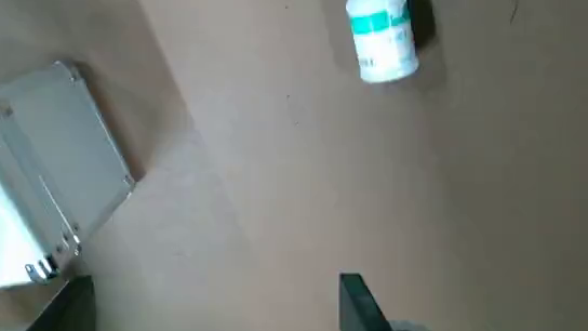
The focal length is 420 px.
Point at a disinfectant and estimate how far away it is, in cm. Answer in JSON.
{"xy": [377, 8], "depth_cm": 30.8}
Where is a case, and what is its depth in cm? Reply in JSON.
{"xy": [12, 170], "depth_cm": 32.6}
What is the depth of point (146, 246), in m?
0.515
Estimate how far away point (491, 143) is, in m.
0.370
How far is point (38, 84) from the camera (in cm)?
37.3
